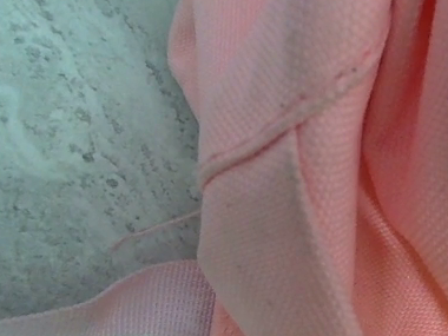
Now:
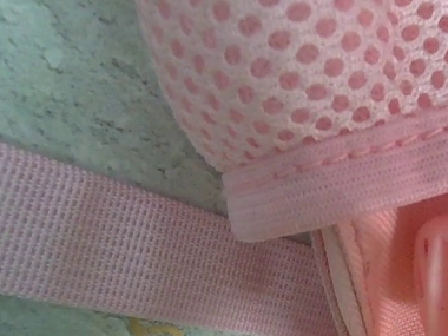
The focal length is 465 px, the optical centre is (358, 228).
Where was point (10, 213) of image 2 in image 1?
[155, 292]
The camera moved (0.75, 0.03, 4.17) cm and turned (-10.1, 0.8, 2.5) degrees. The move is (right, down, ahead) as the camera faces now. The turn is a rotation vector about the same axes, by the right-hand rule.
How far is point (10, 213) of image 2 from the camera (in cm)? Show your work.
Same point in image 1: (155, 292)
Lens distortion: too large to triangulate
Depth ≈ 8.4 cm
